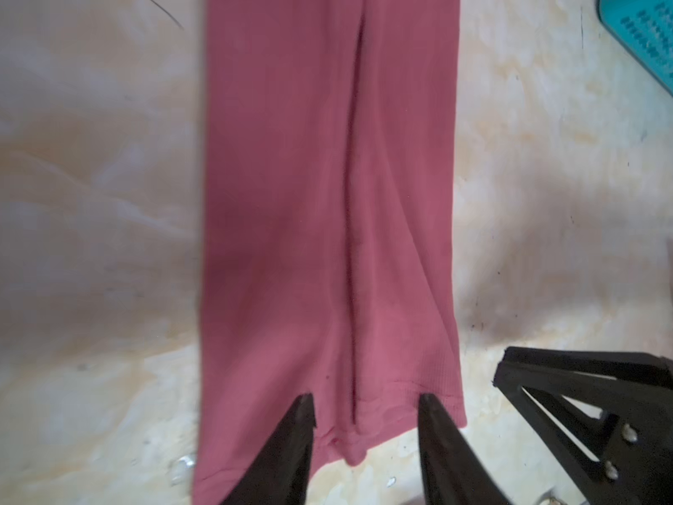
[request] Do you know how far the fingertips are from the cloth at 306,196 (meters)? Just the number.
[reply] 0.110
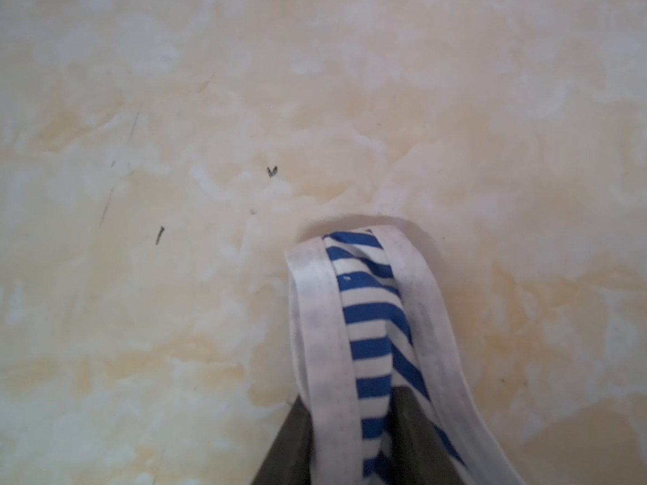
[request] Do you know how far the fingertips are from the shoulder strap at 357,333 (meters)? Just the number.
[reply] 0.029
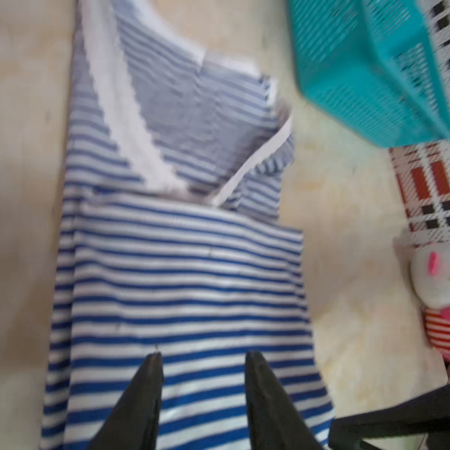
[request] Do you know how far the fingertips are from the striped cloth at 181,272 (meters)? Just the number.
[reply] 0.079
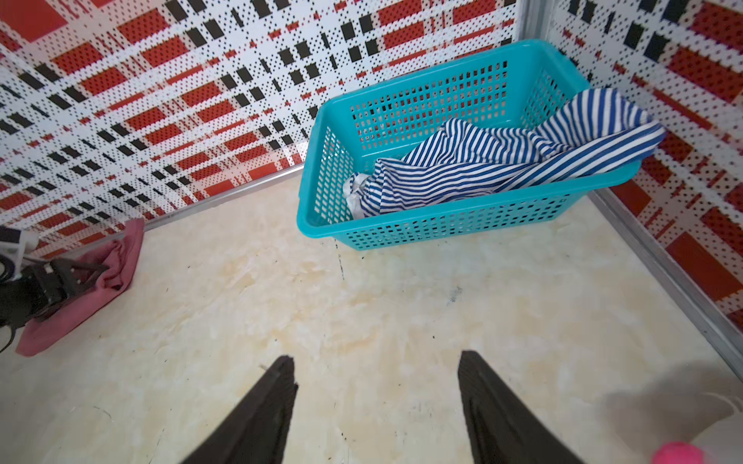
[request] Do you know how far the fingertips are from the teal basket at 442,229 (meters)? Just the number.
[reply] 0.258
